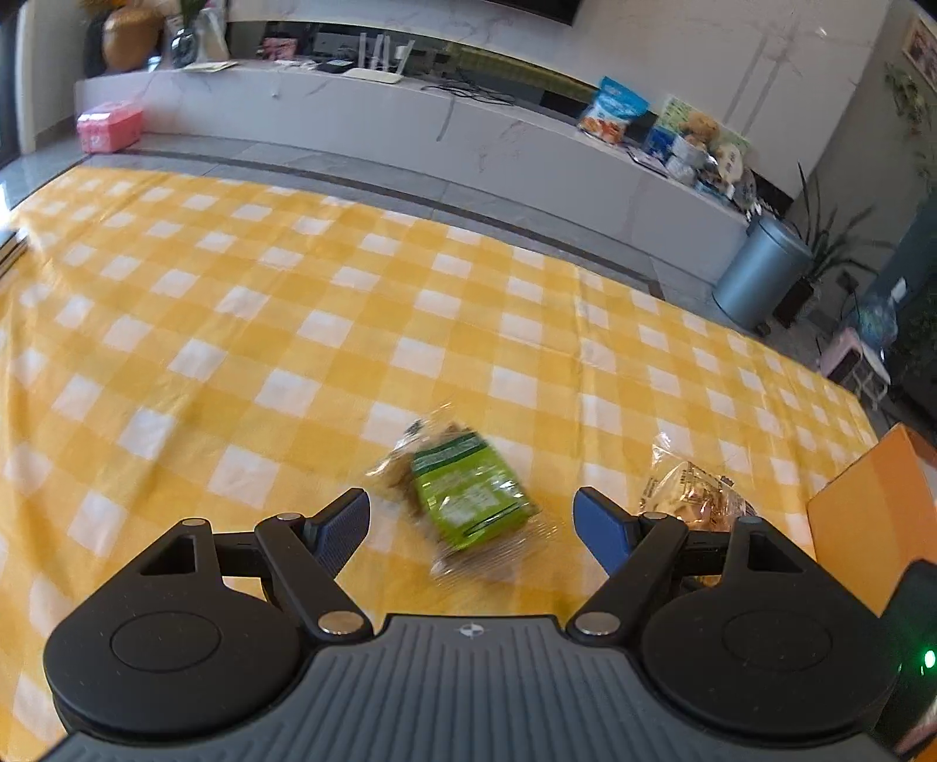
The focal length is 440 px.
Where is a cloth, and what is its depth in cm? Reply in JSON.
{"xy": [219, 350], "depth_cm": 22.8}
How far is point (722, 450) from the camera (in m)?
0.294
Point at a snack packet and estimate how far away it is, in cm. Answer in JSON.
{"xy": [616, 106], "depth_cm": 128.5}
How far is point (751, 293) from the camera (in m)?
1.317
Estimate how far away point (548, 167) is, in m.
1.325
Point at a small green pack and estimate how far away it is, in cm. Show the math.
Pixel: (469, 493)
Endpoints: (439, 444), (497, 535)
Size in pixels = √((497 - 439)² + (535 - 444)²) = 108 px
Physical size ≈ 4.8 cm
Depth = focal length · physical size / size in pixels = 440 · 4.8 / 108 = 19.6 cm
